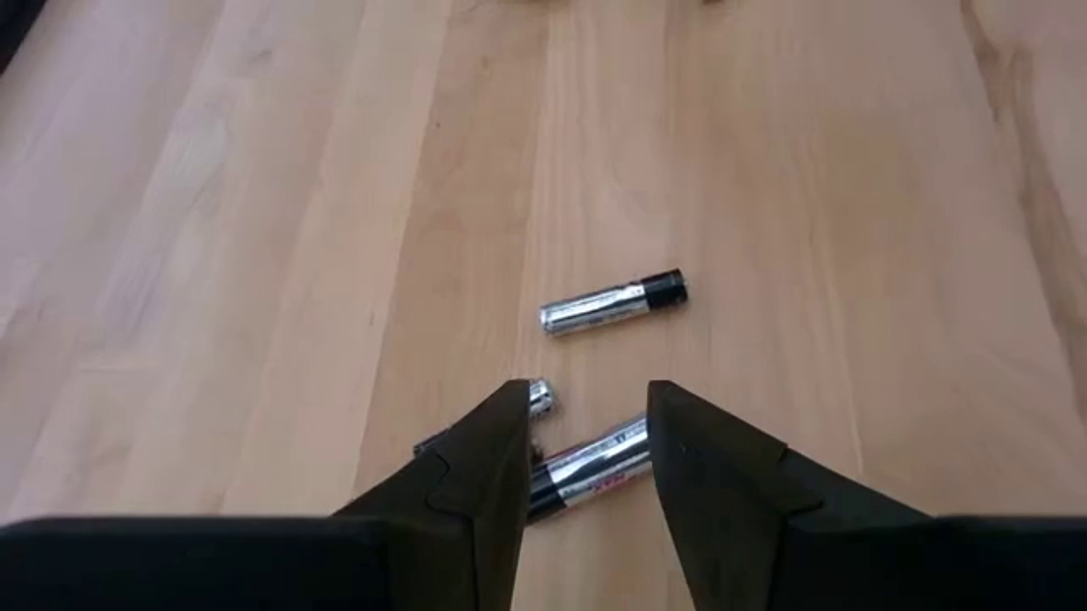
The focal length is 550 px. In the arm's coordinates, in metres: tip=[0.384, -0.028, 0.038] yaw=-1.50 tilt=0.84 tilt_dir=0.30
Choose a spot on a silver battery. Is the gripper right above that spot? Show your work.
Silver battery: at (591, 465)
Spot straight below the gripper: (623, 447)
Error right in the picture ≈ -0.008 m
Error up in the picture ≈ -0.004 m
Picture right, in the arm's axes = (cos(yaw), sin(yaw)) = (cos(-1.50), sin(-1.50)) = (0.071, -0.997)
Picture up, in the arm's axes = (-sin(yaw), cos(yaw)) = (0.997, 0.071)
Move = error right × picture right + error up × picture up = -0.008 × (0.071, -0.997) + (-0.004) × (0.997, 0.071) = (-0.005, 0.008) m
Target = tip + move = (0.384, -0.028) + (-0.005, 0.008) = (0.379, -0.020) m
Length of the move = √((-0.005)² + 0.008²) = 0.009 m
Lined up (within 0.02 m)? 0.009 < 0.02, so yes
